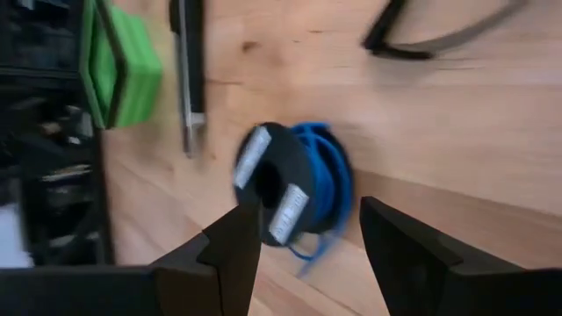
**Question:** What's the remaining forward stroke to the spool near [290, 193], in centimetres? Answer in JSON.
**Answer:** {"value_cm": 3.3}

